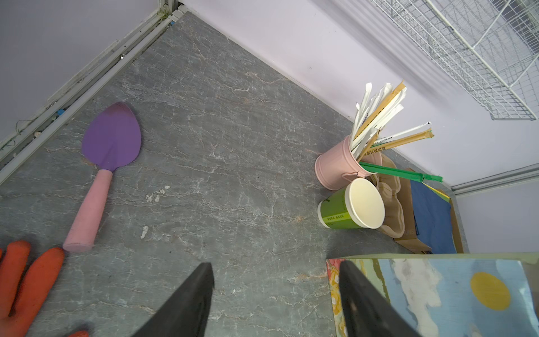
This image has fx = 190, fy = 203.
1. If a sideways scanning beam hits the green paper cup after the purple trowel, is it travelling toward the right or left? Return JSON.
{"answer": "right"}
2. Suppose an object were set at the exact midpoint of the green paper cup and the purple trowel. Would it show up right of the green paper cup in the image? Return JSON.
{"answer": "no"}
